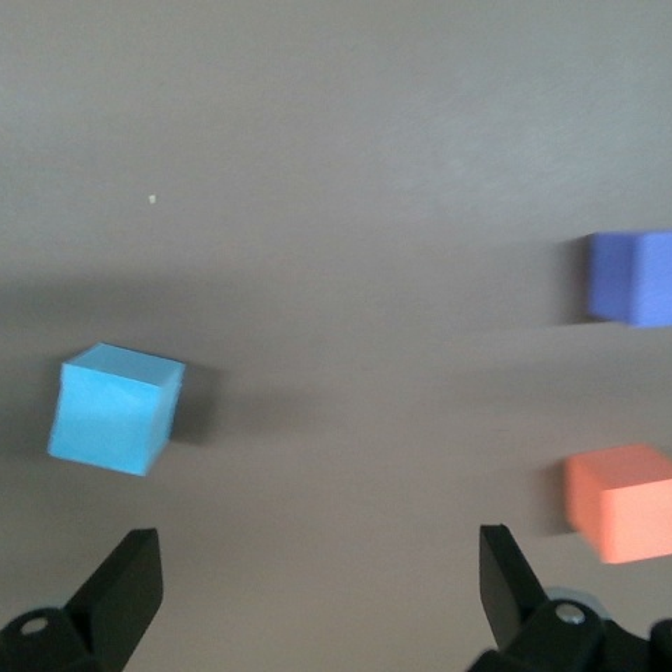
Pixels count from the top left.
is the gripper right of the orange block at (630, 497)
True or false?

False.

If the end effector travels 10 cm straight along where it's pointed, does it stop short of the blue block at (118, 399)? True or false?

True.

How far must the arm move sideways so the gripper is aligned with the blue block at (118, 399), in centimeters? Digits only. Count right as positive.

-13

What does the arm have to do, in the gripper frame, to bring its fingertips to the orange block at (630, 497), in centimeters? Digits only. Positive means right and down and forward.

(21, 8, 20)

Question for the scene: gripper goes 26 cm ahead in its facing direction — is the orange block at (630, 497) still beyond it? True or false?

False.

